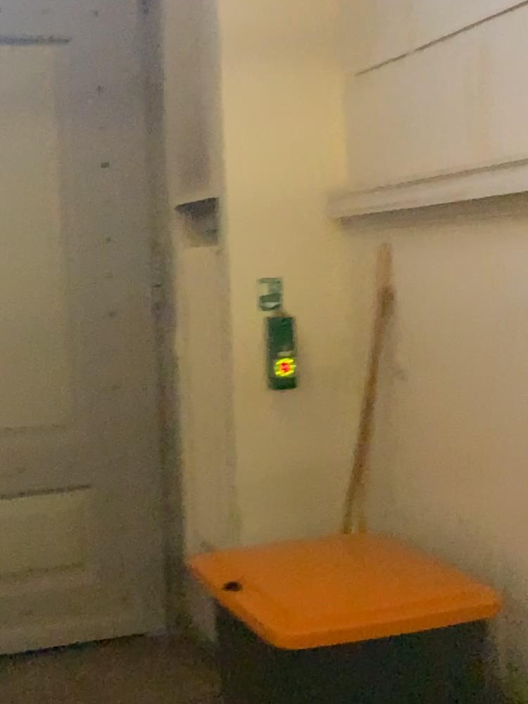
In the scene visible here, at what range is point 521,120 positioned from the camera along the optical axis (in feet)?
9.62

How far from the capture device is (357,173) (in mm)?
3949

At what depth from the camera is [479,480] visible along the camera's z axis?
3.32 metres

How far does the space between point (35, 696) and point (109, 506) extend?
0.88m

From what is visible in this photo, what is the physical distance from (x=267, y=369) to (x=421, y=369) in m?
0.66

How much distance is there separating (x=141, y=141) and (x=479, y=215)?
181 centimetres

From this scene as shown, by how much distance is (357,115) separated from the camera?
13.0 ft

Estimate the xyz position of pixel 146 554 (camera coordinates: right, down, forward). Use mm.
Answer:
(-496, 851, 4746)

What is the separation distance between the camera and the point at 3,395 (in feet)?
14.9

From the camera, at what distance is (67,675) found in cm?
432

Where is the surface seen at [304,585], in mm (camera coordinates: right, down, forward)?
(107, 618, 2997)

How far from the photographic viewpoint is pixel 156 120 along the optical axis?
455 centimetres

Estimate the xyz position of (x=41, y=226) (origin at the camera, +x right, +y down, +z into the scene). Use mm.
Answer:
(-913, -513, 4565)

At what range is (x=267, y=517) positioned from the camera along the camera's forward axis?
417cm

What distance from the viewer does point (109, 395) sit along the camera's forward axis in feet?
15.3
